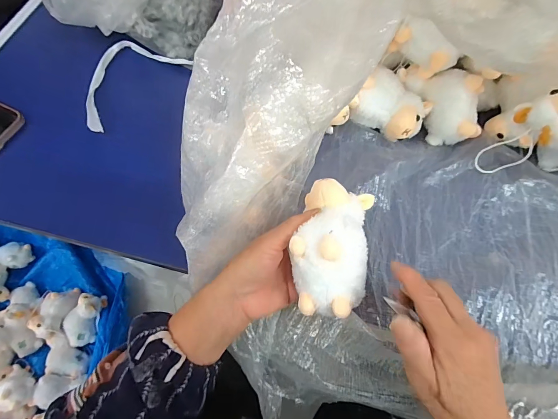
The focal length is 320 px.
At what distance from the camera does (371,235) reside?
361 mm

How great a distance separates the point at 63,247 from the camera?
0.810 meters

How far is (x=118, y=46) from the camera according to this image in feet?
1.491

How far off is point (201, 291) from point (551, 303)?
348mm

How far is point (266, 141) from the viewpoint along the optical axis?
0.724 ft

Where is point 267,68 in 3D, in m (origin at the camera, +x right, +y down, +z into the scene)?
(-0.008, -0.094, 0.212)

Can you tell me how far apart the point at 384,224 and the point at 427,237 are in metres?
0.049

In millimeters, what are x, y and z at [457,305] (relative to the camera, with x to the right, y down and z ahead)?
(136, 73, 251)

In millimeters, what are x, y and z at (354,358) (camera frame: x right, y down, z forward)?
(75, 148, 321)

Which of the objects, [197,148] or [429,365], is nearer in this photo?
[429,365]

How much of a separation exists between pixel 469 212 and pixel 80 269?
864 mm

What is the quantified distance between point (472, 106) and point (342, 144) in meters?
0.156

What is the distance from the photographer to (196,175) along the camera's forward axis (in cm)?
28.7

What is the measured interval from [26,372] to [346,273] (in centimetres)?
83.7

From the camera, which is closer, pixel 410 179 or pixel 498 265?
pixel 498 265

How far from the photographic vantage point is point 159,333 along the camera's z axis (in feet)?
0.891

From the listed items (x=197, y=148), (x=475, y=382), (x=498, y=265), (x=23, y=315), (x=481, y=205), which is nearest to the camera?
(x=475, y=382)

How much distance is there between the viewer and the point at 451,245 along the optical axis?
0.366m

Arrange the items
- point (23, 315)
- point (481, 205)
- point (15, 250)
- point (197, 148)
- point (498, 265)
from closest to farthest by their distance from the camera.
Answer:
point (197, 148) → point (498, 265) → point (481, 205) → point (23, 315) → point (15, 250)

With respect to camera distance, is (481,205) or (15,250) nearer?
(481,205)

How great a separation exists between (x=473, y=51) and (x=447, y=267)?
212 mm

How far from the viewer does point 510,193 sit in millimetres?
384

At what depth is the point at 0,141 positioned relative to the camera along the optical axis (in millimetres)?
384
